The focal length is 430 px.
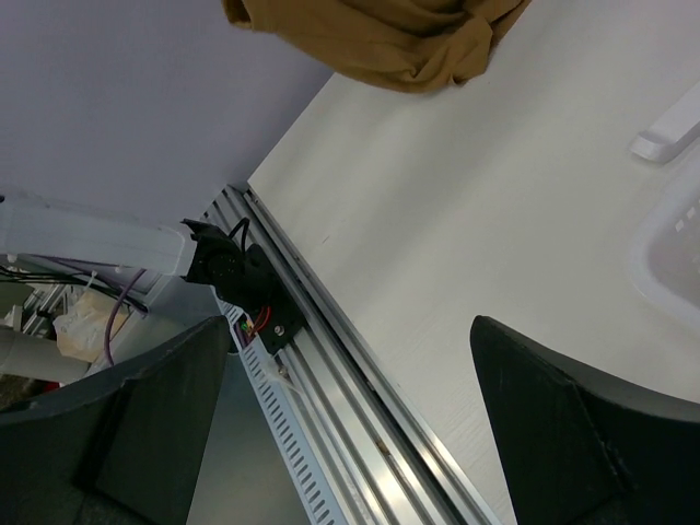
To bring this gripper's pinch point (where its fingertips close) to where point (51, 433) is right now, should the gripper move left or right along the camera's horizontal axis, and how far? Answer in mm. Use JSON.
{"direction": "left", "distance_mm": 42}

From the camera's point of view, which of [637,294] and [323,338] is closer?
[637,294]

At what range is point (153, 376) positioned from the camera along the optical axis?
0.092 m

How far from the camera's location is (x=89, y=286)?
791mm

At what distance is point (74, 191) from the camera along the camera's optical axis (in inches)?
28.18

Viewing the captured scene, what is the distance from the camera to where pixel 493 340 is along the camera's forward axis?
126mm

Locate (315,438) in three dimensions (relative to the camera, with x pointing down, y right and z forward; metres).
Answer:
(0.194, -0.044, 0.486)

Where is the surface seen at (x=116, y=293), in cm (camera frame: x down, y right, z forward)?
(5.1, -46.4, 83.0)

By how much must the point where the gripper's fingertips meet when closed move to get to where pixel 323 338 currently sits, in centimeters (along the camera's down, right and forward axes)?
(7.0, -3.7, 38.8)

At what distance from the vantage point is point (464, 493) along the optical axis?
1.211 feet

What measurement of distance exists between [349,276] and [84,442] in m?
0.485

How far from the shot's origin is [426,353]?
17.45 inches

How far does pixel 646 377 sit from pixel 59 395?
37.5 cm

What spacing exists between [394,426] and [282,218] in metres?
0.383

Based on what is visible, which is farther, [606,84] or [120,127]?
[120,127]

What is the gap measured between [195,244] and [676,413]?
19.79 inches

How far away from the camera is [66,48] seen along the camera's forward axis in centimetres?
60.5

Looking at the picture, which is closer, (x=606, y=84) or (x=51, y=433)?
(x=51, y=433)

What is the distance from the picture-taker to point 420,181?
1.778 ft

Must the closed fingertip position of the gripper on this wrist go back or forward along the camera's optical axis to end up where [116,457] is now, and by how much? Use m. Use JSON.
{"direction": "back", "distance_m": 0.071}

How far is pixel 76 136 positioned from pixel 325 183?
405 millimetres

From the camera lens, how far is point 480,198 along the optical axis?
1.565 ft

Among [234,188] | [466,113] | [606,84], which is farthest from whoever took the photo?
[234,188]

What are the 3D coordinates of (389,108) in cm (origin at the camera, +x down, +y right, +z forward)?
(-23.6, 5.3, 63.5)

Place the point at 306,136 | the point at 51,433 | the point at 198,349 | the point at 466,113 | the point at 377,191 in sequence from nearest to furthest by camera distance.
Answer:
the point at 51,433 < the point at 198,349 < the point at 466,113 < the point at 377,191 < the point at 306,136

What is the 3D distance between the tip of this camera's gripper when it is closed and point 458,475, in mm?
297

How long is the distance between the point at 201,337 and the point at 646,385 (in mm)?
339
